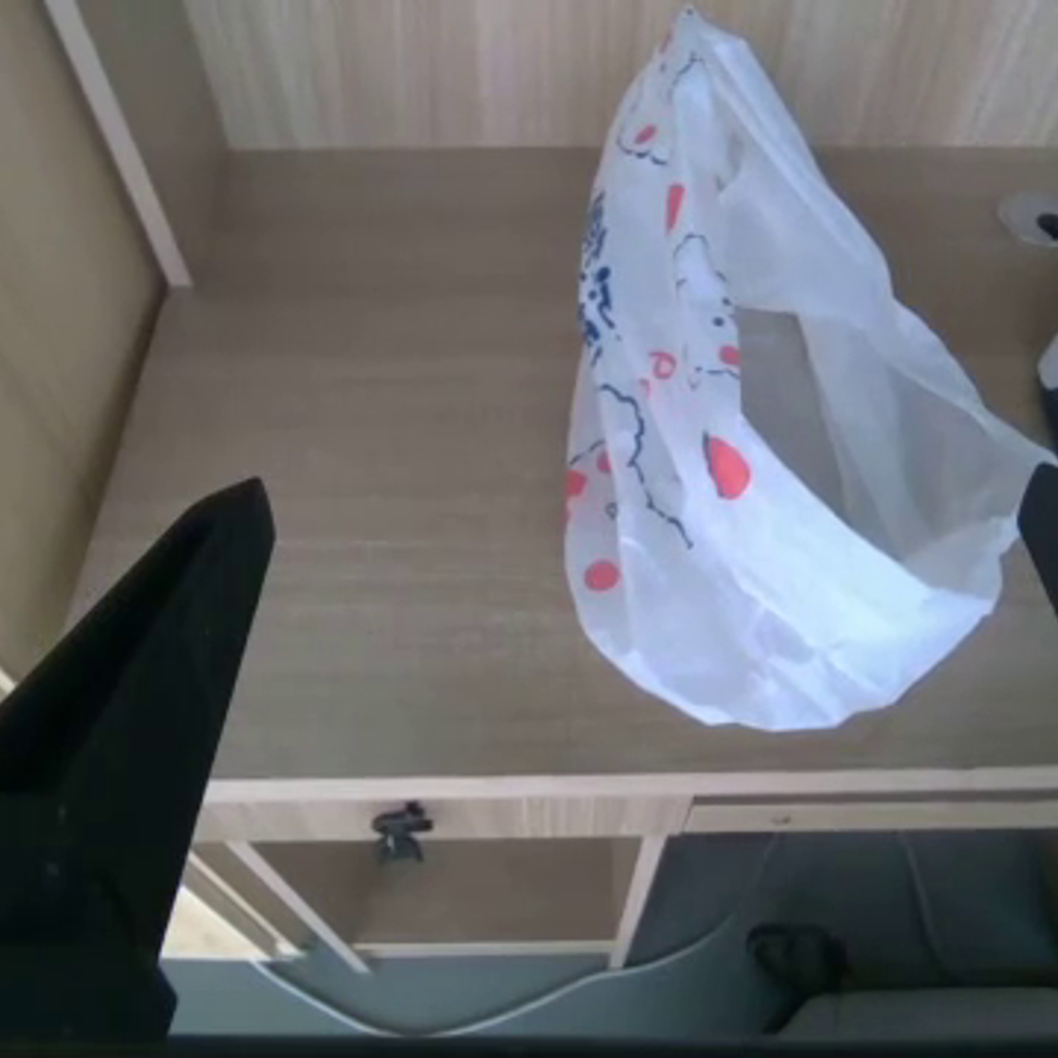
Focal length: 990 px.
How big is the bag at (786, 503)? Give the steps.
Physical size ≈ 28.2 cm
Edges: (585, 229), (916, 680)
Apparent size = √((916 - 585)² + (680 - 229)²) = 559 px
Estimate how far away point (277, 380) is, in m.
0.594
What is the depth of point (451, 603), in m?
0.508
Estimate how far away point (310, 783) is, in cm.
45.6
